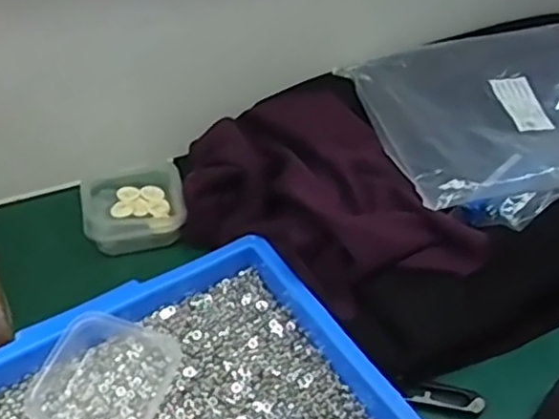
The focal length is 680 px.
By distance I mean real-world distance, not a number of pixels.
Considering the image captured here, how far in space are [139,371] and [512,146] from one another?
0.36 m

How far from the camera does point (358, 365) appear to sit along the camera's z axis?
461 millimetres

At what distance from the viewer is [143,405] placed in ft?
1.53

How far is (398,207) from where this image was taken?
510mm

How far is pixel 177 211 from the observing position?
0.59 meters

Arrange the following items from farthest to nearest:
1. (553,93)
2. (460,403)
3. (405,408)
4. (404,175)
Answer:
(553,93), (404,175), (460,403), (405,408)

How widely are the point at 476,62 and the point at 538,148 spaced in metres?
0.12

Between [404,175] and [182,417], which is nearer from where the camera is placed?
[182,417]

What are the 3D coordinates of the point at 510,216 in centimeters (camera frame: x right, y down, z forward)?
(18.4, 0.5, 53.4)

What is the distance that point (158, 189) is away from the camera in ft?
2.04

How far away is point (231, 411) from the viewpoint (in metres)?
0.47

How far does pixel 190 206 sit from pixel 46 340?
0.16m

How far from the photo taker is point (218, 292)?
52.7 centimetres

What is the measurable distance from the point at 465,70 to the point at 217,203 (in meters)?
0.27

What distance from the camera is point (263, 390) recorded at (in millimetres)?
475

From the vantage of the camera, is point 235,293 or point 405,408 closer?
point 405,408

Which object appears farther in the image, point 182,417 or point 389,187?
point 389,187

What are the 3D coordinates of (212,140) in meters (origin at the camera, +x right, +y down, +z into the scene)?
(-0.058, -0.060, 0.601)

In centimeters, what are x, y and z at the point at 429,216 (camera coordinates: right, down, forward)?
(11.1, 0.5, 50.2)

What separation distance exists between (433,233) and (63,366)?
0.913 ft

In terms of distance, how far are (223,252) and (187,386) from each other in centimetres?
10.8

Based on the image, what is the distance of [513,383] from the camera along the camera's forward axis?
1.715 feet

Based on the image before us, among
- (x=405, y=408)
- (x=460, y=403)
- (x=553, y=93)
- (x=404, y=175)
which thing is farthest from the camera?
(x=553, y=93)
